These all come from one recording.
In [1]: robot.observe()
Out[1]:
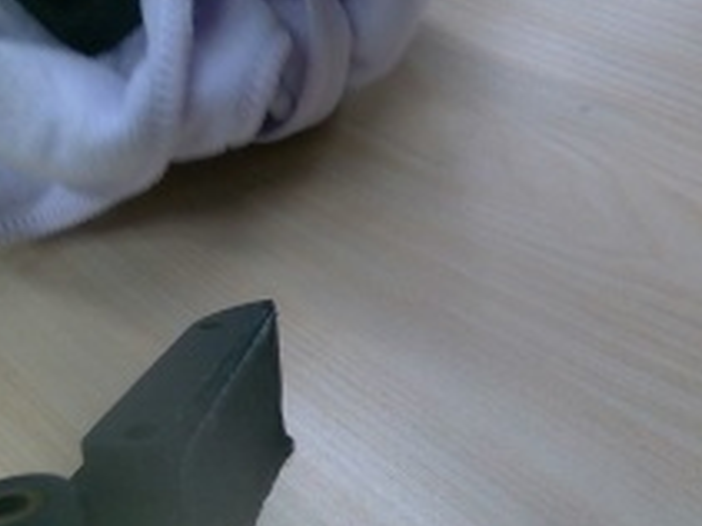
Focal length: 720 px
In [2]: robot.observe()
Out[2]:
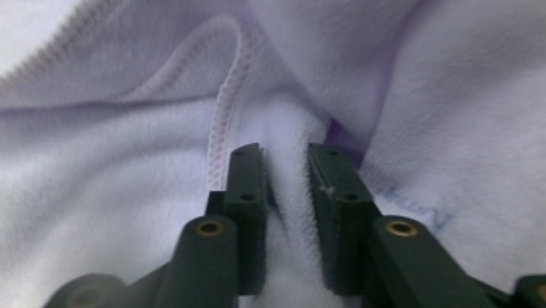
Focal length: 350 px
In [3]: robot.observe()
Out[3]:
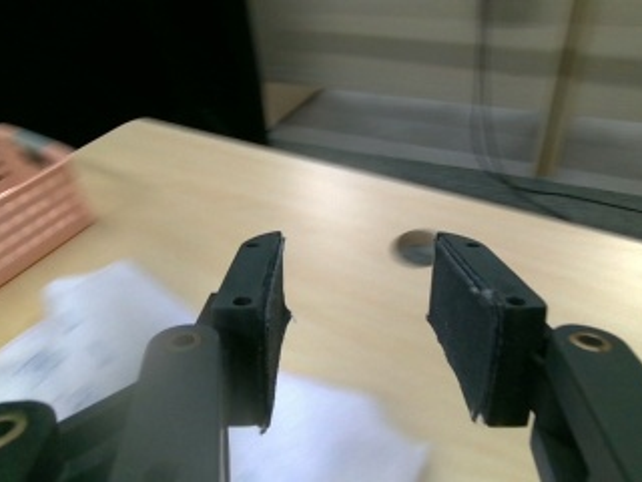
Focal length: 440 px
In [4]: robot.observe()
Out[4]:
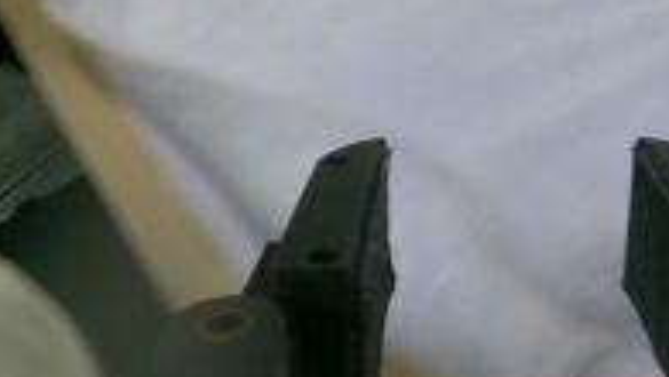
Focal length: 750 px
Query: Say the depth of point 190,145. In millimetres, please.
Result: About 294 millimetres.
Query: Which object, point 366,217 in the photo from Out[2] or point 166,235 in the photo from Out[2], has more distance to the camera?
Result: Point 166,235 in the photo from Out[2].
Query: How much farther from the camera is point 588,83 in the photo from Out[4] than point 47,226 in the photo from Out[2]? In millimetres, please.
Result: 96 millimetres.
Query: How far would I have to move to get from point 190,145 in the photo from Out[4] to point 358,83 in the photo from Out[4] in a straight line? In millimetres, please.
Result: About 69 millimetres.
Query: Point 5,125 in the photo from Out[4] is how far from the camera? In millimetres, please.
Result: About 1604 millimetres.
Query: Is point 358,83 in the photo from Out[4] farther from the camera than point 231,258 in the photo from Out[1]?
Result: Yes.
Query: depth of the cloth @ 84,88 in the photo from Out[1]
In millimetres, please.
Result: About 188 millimetres.
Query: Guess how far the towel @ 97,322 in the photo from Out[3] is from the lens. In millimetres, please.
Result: About 382 millimetres.
